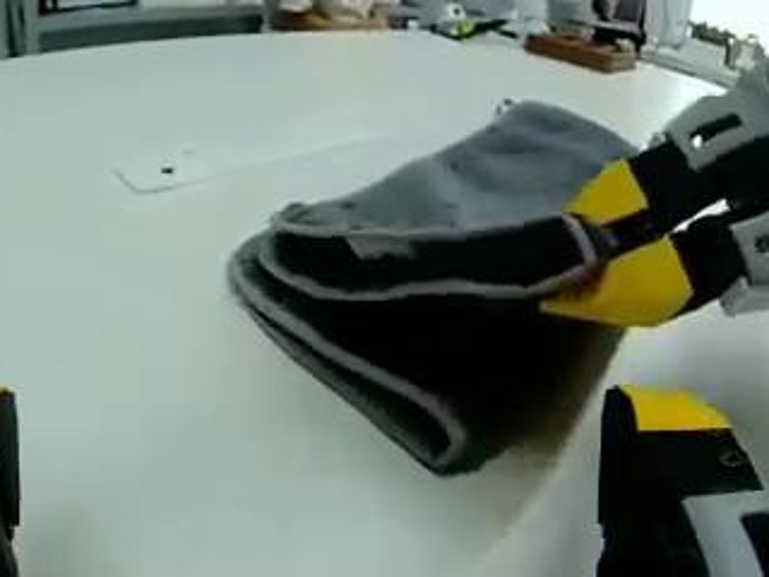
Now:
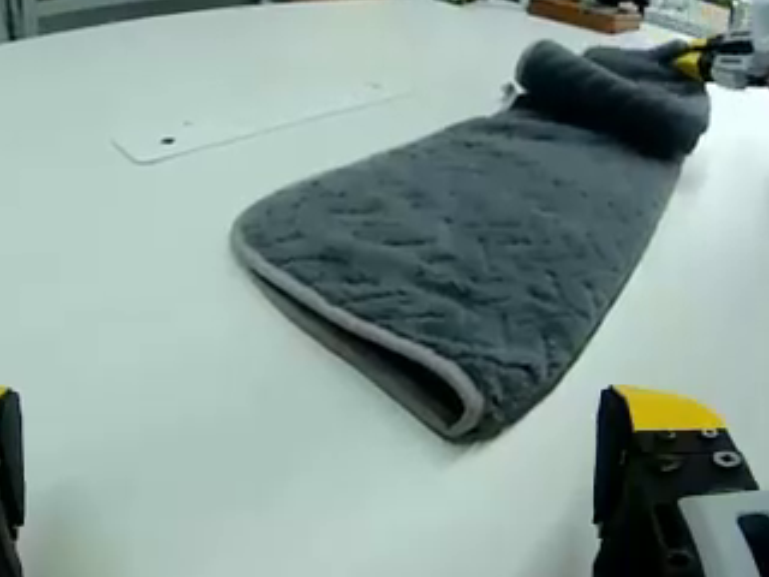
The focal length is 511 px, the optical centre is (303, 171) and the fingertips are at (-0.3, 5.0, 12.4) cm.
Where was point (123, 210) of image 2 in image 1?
[123, 236]
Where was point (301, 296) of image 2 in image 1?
[296, 331]
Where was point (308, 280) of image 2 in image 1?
[304, 314]
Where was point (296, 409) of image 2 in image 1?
[289, 438]
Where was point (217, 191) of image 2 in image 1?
[215, 222]
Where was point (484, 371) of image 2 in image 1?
[469, 407]
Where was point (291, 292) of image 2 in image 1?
[286, 326]
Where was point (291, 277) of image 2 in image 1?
[287, 312]
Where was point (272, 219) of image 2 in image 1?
[270, 254]
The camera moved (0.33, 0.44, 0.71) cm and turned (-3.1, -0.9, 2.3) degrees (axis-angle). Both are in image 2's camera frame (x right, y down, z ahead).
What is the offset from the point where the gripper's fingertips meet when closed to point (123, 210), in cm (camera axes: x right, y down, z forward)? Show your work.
In image 1: (123, 236)
Lens distortion: too large to triangulate
Depth by eye ~ 27.5 cm
Right of the camera ~ -10.1 cm
Down from the camera ~ 2.2 cm
From the fingertips = (right, down, depth) - fingertips = (-10.1, 2.2, 27.5) - (-0.3, 5.0, 12.4) = (-9.8, -2.8, 15.1) cm
Between the fingers? no
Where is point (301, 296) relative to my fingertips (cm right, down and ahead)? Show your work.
In image 1: (296, 331)
Lens distortion: small
Corrected for the turn = (296, 331) rotated by (3.1, 0.9, -2.3) degrees = (310, 301)
Parallax in x = 310 - 301 = 9 px, too small to triangulate
Depth by eye ~ 19.9 cm
Right of the camera = (x - centre x) * depth / focal length = (301 - 303) * 19.9 / 511 = -0.1 cm
Down from the camera = (y - centre y) * depth / focal length = (296 - 171) * 19.9 / 511 = 4.9 cm
From the fingertips = (right, down, depth) - fingertips = (-0.1, 4.9, 19.9) - (-0.3, 5.0, 12.4) = (0.2, -0.1, 7.5) cm
Between the fingers? no
